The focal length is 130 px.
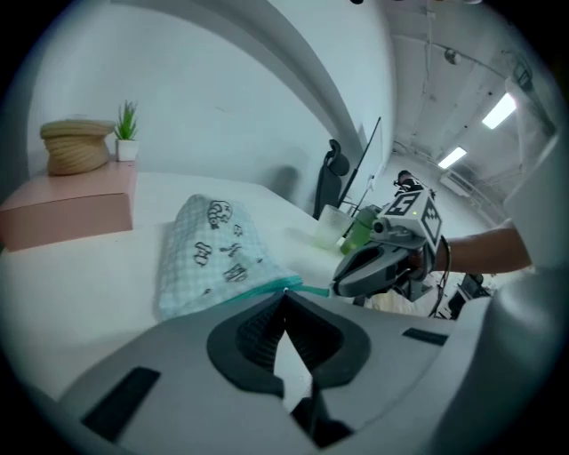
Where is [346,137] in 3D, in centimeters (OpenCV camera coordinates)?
(62.7, -88.9, 113.7)

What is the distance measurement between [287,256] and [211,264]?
14.2 cm

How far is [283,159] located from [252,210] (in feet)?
1.859

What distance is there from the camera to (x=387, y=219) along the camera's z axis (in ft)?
0.584

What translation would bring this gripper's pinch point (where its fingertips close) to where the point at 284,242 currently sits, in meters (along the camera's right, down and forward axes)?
(-0.006, -0.018, 0.176)

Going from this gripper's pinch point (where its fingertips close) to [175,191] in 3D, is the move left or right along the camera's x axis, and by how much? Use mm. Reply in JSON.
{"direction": "left", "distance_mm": 280}

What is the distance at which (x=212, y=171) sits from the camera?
0.535 m

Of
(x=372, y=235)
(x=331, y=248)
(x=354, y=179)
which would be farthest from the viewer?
(x=354, y=179)

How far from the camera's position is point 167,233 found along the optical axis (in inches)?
6.53

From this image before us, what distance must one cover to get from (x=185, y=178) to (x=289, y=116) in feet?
2.069

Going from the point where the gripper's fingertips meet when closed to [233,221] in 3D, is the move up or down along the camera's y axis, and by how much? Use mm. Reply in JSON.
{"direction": "up", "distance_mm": 59}

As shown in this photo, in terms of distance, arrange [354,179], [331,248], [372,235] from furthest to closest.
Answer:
1. [354,179]
2. [331,248]
3. [372,235]

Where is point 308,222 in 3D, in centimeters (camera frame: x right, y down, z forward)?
(8.8, -1.1, 46.3)

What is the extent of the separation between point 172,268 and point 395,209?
0.308 metres

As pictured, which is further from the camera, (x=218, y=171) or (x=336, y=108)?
(x=336, y=108)

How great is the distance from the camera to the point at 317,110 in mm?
727

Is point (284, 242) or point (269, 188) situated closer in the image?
point (284, 242)

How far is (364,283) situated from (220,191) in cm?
42.9

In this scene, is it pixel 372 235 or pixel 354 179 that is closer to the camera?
pixel 372 235

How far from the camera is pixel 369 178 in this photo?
60.40 inches

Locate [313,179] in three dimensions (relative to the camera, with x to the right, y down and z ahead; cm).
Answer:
(26.5, -41.1, 115.5)

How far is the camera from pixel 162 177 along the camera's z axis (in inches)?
12.36

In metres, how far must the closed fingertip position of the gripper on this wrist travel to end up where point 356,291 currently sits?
0.086

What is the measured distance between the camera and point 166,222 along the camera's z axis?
7.18 inches

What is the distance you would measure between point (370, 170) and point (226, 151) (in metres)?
1.541

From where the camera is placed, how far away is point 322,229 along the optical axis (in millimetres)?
318

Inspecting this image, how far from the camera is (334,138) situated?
103.0 centimetres
